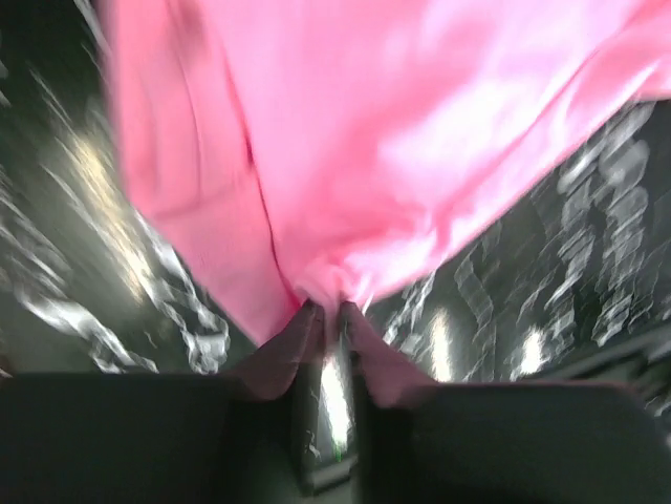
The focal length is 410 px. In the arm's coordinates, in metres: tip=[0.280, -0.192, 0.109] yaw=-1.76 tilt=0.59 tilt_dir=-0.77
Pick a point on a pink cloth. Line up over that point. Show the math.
Pink cloth: pixel (318, 149)
Where the gripper would land: (278, 233)
Gap right in the picture ≈ 0.023 m
Gap up in the picture ≈ 0.044 m
Picture right, in the arm's axes = (cos(yaw), sin(yaw)) = (cos(-1.76), sin(-1.76)) = (-0.188, -0.982)
Picture up, in the arm's axes = (-sin(yaw), cos(yaw)) = (0.982, -0.188)
Move = gap right × picture right + gap up × picture up = 0.023 × (-0.188, -0.982) + 0.044 × (0.982, -0.188) = (0.039, -0.031) m
Goal = tip + move = (0.280, -0.192) + (0.039, -0.031) = (0.319, -0.223) m
Distance to move = √(0.039² + (-0.031)²) = 0.050 m
Already lined up (within 0.02 m)? 0.050 ≥ 0.02, so no
